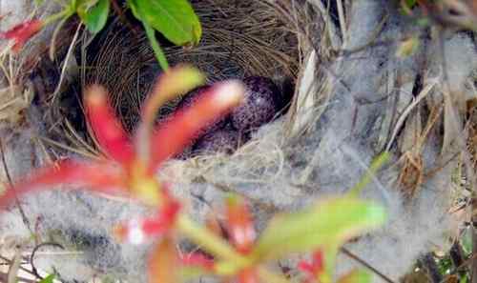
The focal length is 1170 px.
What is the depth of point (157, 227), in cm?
30.6
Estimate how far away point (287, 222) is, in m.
0.300
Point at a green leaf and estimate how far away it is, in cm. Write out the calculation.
Pixel: (318, 227)
Opposite edges: (252, 252), (383, 207)
Span in the image = √((383 − 252)² + (252 − 207)²) = 139 px
Actual span ≈ 3.5 cm
Distance = focal length × actual span ÷ span in the image = 1170 × 3.5 ÷ 139 = 29.5 cm
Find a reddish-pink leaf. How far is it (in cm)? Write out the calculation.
Pixel: (193, 121)
Opposite edges: (150, 163), (239, 83)
Span in the image = √((239 − 150)² + (163 − 83)²) = 120 px
Actual span ≈ 3.1 cm
Distance = focal length × actual span ÷ span in the image = 1170 × 3.1 ÷ 120 = 30.2 cm
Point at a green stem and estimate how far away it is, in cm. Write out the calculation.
Pixel: (209, 241)
Opposite edges: (177, 220), (246, 265)
Span in the image = √((246 − 177)² + (265 − 220)²) = 82 px
Actual span ≈ 2.2 cm
Distance = focal length × actual span ÷ span in the image = 1170 × 2.2 ÷ 82 = 31.4 cm
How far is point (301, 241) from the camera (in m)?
0.294
